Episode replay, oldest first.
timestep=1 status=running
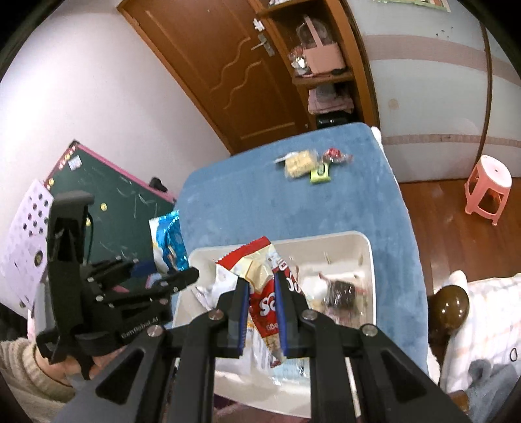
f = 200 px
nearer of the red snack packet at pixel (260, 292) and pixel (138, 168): the red snack packet at pixel (260, 292)
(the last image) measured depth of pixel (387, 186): 13.4 in
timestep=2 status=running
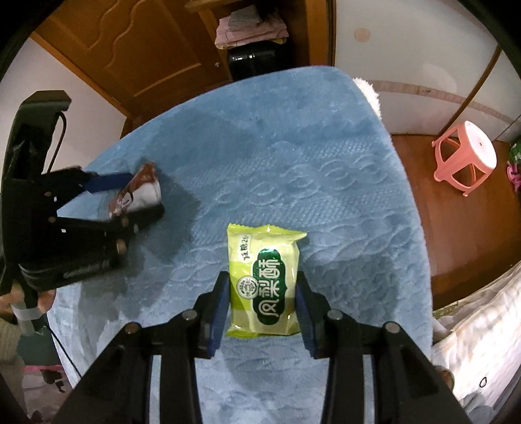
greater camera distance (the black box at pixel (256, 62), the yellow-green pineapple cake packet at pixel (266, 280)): the black box
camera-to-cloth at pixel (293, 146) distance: 5.8 in
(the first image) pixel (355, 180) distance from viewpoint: 15.1 in
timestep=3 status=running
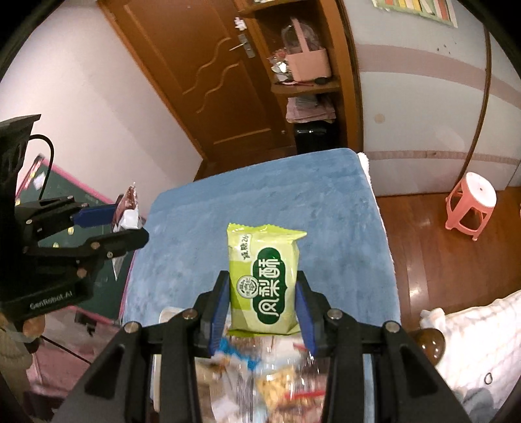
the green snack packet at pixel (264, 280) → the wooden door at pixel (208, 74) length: 58.8 in
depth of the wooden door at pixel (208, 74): 42.2 in
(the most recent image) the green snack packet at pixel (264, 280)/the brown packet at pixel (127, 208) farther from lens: the brown packet
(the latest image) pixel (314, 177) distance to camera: 17.6 in
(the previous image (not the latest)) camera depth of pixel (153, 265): 6.2 in
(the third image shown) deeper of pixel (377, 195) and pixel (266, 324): pixel (377, 195)
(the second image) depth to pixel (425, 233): 26.8 in
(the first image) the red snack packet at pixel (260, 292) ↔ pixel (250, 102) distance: 64.4 in
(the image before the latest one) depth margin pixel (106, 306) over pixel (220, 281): 2.4 in
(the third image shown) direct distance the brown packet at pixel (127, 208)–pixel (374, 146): 38.5 in
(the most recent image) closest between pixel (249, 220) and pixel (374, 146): pixel (249, 220)
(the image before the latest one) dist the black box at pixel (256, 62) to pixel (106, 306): 33.5 in
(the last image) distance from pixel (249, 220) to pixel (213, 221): 3.9 in
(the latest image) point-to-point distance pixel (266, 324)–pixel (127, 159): 51.8 in
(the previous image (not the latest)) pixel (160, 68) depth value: 32.1 in
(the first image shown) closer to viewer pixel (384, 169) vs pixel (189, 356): pixel (189, 356)
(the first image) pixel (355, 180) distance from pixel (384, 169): 3.0 in
